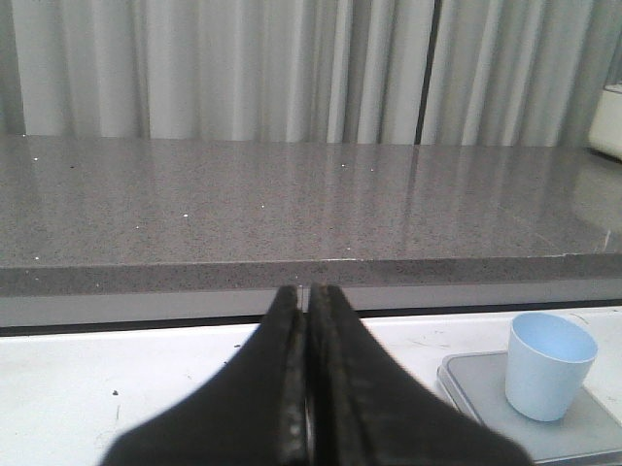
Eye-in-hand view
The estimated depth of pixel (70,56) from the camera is 42.3 in.
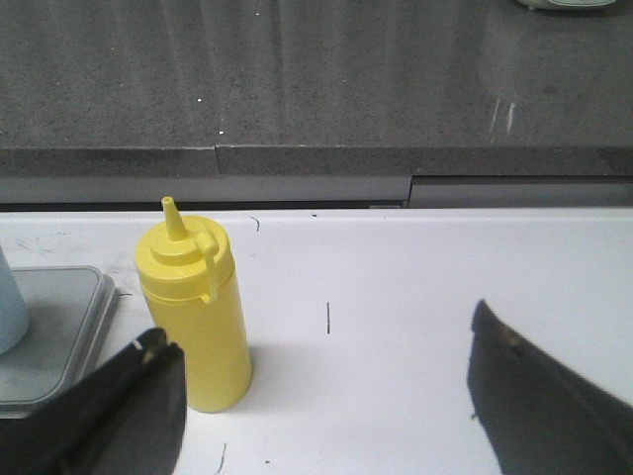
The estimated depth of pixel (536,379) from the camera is 3.3 in.
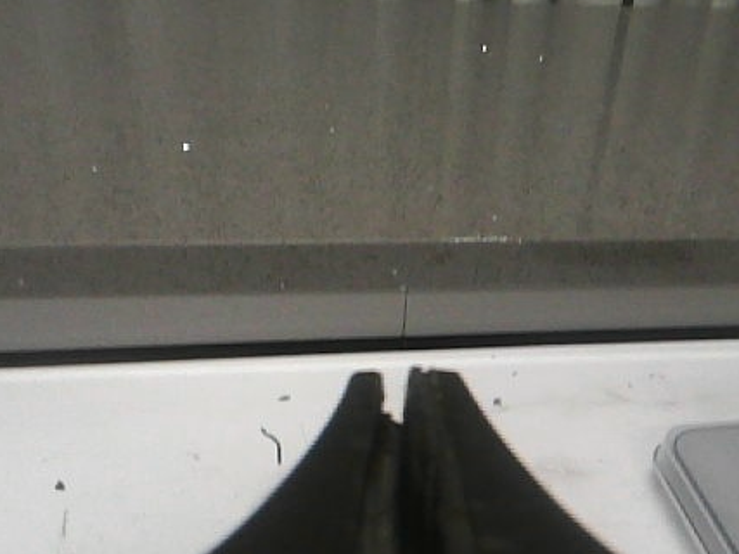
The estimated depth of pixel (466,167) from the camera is 26.9 in.
